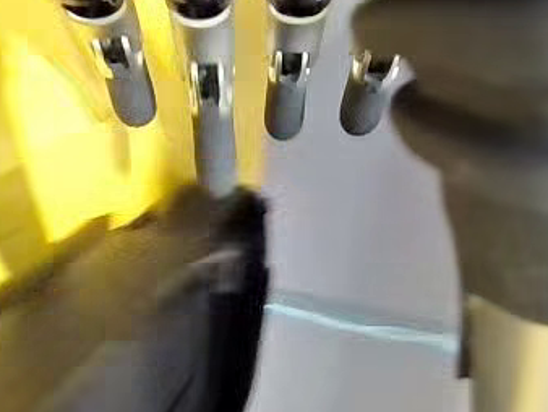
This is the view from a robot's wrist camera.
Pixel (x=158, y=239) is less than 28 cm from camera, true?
Yes

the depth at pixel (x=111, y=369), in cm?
Roughly 10.9 cm

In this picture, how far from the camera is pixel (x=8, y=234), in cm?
Roughly 12.5 cm

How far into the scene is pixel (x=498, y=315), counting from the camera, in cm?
Roughly 6.4 cm

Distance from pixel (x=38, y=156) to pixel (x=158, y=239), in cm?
Roughly 4.7 cm

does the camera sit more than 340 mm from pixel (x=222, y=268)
No

